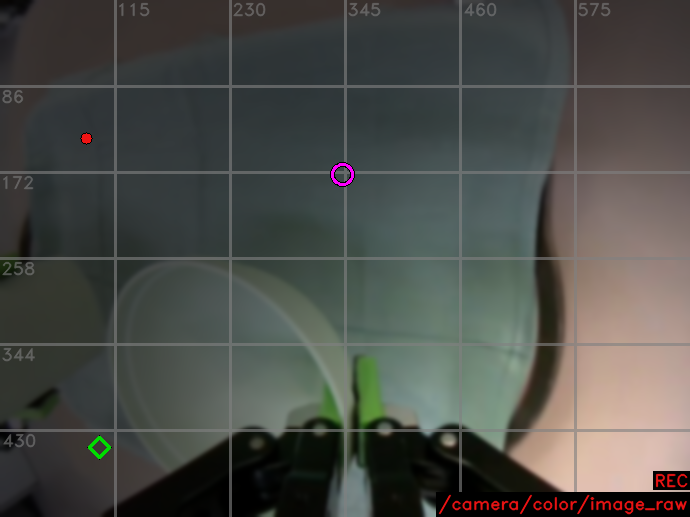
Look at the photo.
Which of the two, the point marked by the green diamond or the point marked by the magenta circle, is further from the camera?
point marked by the green diamond

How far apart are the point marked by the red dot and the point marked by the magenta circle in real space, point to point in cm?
22.2

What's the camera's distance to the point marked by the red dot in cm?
27.2

